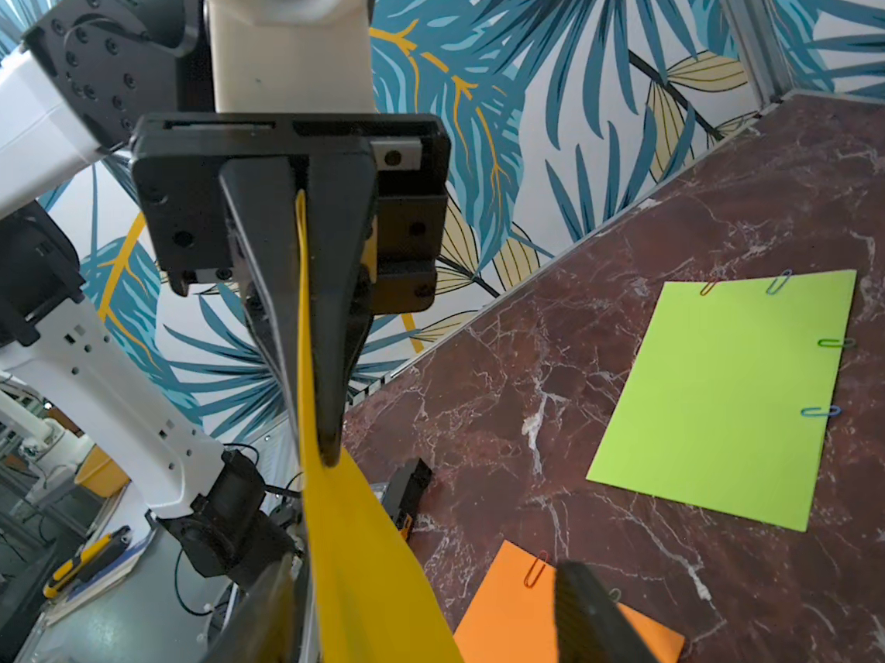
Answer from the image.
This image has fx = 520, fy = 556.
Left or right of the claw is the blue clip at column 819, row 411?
right
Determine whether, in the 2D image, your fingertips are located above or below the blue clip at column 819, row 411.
below
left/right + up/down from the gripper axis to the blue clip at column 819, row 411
right: 0.262 m, then down: 0.134 m
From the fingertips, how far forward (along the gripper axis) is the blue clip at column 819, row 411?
roughly 0.216 m
